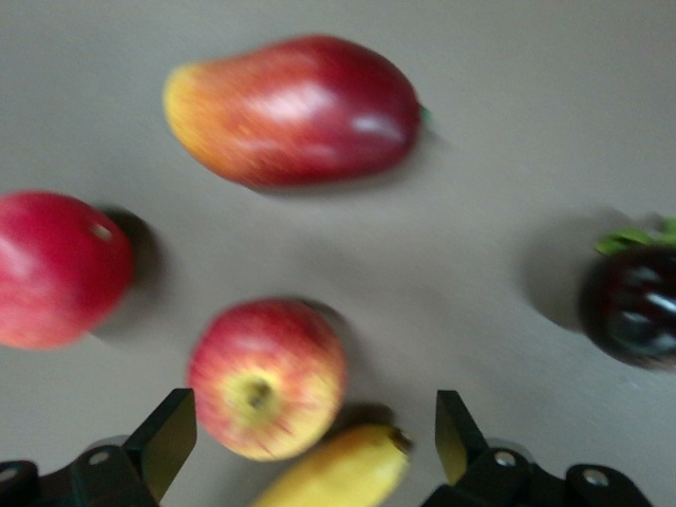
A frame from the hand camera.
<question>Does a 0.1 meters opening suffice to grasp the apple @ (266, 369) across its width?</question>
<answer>Yep.</answer>
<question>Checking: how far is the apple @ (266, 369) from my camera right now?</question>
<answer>About 17.2 centimeters.</answer>
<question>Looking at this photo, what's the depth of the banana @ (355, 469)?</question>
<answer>About 20.8 centimeters.</answer>
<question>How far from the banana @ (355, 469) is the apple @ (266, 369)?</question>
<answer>About 8.1 centimeters.</answer>
